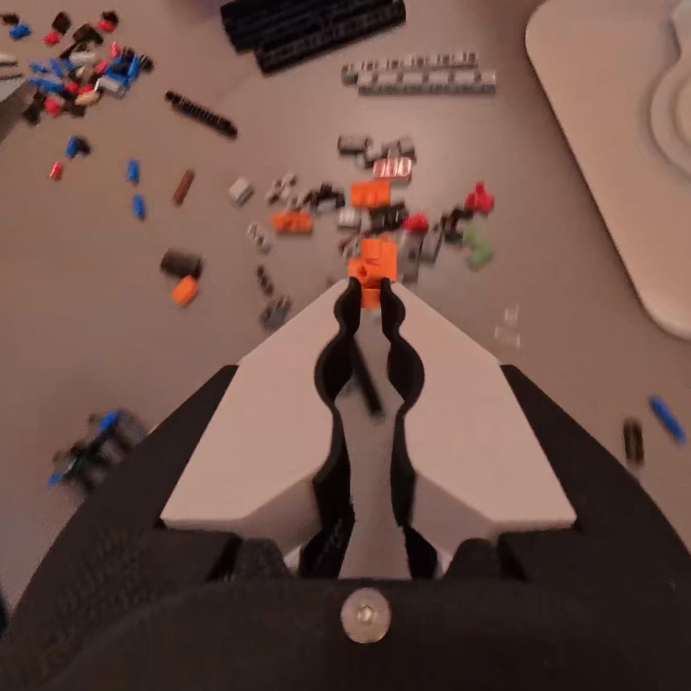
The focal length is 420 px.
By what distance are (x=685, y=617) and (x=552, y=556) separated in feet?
0.05

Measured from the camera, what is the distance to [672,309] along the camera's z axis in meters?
0.22

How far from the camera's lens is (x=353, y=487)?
247mm

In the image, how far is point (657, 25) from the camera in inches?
9.03

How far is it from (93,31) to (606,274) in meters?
0.39

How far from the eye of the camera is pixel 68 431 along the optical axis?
285mm

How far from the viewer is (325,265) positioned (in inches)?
10.31

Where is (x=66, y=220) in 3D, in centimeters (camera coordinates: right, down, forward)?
(-18.9, -8.9, 30.0)

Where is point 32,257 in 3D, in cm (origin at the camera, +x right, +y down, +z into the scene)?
(-21.2, -6.3, 30.2)

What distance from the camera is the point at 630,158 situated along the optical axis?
22.7 centimetres

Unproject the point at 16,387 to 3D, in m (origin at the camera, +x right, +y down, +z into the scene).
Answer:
(-0.213, 0.025, 0.295)

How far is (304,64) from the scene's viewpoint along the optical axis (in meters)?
0.28

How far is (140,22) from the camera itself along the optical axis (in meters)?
0.30

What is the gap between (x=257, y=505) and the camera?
6.8cm

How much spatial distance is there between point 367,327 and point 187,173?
15.9 cm
